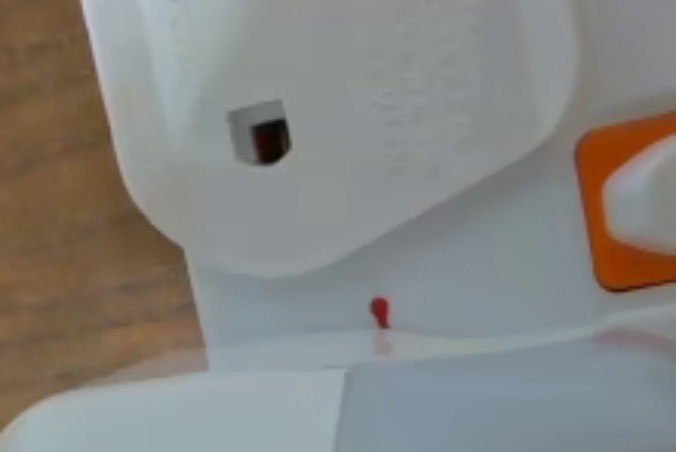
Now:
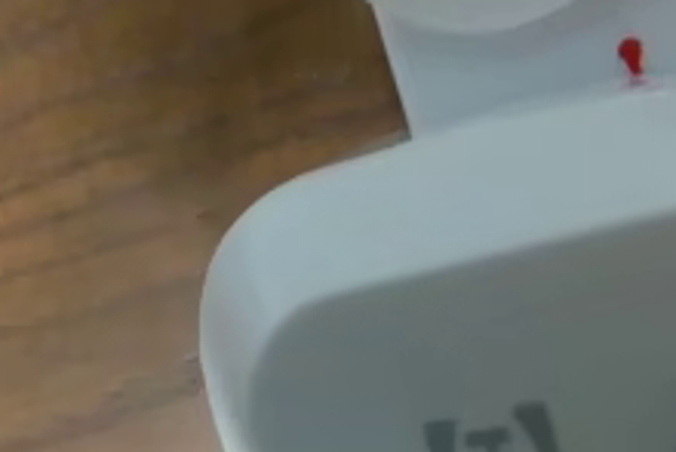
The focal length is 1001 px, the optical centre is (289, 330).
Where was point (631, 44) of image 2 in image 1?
[380, 303]
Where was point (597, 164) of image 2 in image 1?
[269, 427]
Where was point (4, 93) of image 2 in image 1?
out of view
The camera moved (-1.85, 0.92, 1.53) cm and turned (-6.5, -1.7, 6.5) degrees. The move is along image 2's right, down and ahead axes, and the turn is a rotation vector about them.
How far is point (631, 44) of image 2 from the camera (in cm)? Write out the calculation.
Same point in image 1: (380, 303)
Lens distortion: small
Without the rotation = (380, 303) rotated by (6.5, 1.7, -6.5) degrees = (401, 176)
Parallax in x = 401 - 631 = -230 px
Pixels from centre = 401 - 289 = 112 px
Depth = (focal length · move right - pixels from centre · move ahead) / parallax = (1001 · (-1.85) - 112 · 1.53) / (-230) = (-1851.85 - 171.36) / (-230) = -2023.21 / (-230) = 8.8 cm
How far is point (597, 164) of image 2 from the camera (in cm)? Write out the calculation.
Same point in image 1: (269, 427)
Lens distortion: small
Without the rotation = (269, 427) rotated by (6.5, 1.7, -6.5) degrees = (303, 313)
Parallax in x = 303 - 597 = -294 px
Pixels from centre = 303 - 289 = 14 px
Depth = (focal length · move right - pixels from centre · move ahead) / parallax = (1001 · (-1.85) - 14 · 1.53) / (-294) = (-1851.85 - 21.42) / (-294) = -1873.27 / (-294) = 6.4 cm
